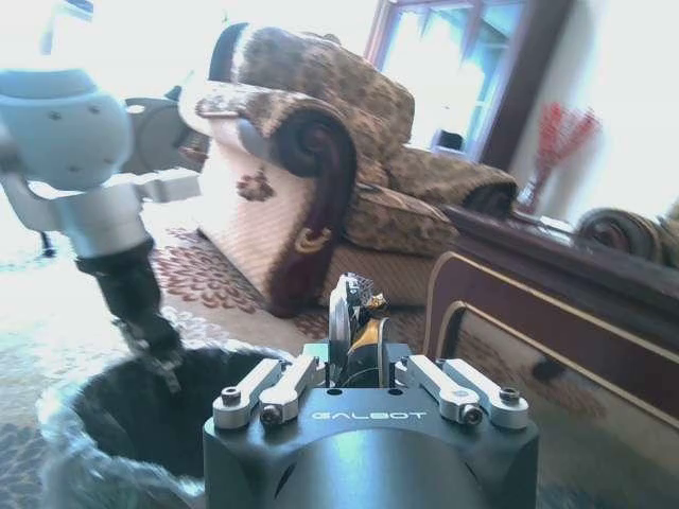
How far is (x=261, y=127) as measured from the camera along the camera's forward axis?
1.11 metres

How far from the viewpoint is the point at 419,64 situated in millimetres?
3467

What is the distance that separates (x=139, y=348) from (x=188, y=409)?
94 millimetres

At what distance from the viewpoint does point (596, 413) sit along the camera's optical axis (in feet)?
4.41

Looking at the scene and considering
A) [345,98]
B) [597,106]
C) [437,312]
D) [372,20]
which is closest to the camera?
[437,312]

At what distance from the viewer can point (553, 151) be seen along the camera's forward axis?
2.77 meters

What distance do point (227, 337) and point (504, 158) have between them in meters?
2.69

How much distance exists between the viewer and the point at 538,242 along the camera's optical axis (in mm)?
776

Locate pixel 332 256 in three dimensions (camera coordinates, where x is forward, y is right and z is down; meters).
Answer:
(1.368, -0.005, -0.004)

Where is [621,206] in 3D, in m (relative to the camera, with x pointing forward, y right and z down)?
(2.569, 1.797, -0.320)

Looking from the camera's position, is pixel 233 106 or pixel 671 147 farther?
pixel 671 147

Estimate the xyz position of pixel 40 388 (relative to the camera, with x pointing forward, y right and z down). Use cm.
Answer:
(74.8, -53.4, 24.0)

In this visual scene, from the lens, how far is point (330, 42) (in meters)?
1.81

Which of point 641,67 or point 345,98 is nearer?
point 345,98

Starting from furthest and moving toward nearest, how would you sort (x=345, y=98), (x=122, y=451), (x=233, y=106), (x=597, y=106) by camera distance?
(x=597, y=106) → (x=345, y=98) → (x=233, y=106) → (x=122, y=451)

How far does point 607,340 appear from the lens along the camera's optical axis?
2.318 ft

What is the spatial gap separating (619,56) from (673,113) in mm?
538

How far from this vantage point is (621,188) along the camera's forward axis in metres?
2.59

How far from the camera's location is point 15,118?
0.28 m

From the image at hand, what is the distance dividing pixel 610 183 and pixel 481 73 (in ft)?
3.90

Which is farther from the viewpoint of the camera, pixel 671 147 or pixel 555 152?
pixel 555 152

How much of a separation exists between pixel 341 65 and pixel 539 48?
1839 millimetres

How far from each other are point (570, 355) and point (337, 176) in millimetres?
774
